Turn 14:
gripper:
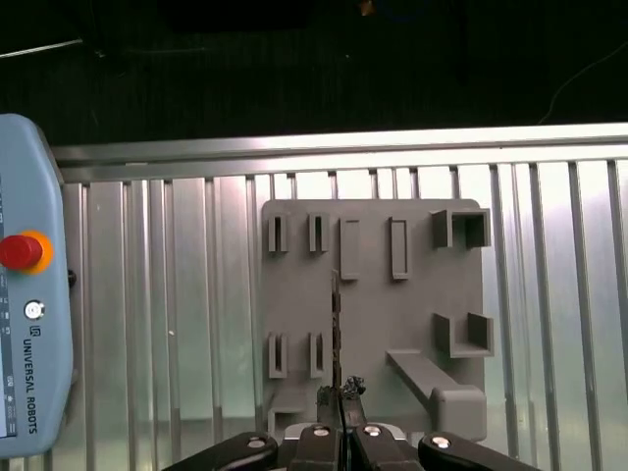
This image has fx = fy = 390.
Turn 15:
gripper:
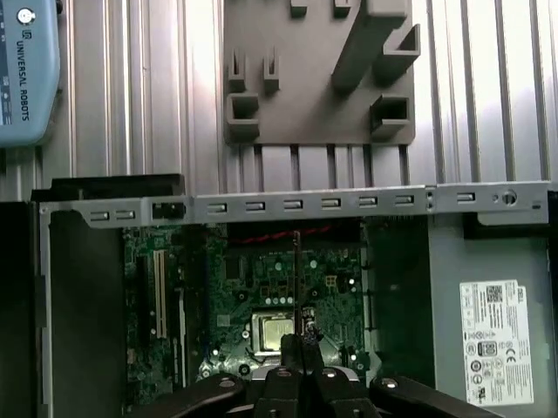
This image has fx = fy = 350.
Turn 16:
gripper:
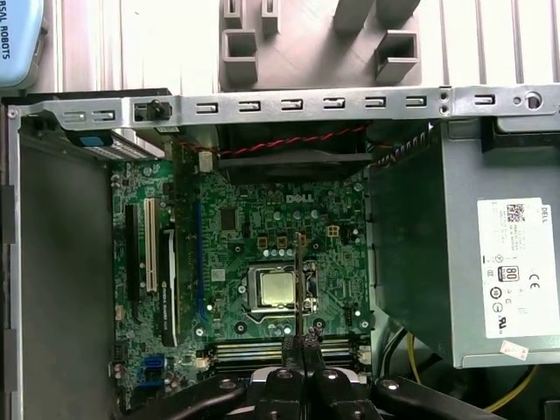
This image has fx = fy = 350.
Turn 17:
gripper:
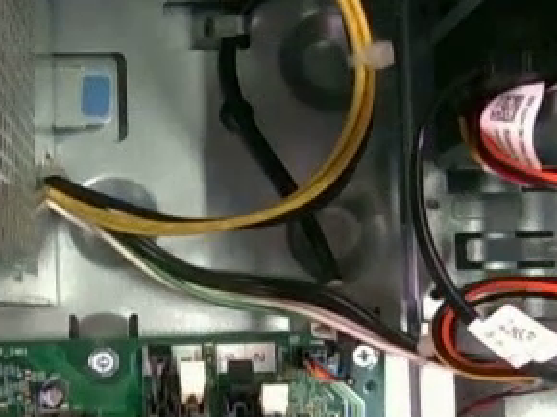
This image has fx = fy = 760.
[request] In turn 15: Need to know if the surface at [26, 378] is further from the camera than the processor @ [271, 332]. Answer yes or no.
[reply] No
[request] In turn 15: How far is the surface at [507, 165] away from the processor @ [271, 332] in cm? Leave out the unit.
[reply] 31.5
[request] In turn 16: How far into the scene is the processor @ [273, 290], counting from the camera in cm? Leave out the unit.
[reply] 32.8
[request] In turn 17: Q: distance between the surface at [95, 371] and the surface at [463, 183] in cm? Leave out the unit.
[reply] 12.0
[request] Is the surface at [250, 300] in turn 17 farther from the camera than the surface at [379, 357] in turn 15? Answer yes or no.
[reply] No
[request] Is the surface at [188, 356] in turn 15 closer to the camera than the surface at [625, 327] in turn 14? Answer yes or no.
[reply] Yes
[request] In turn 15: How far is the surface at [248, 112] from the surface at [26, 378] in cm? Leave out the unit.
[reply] 27.9
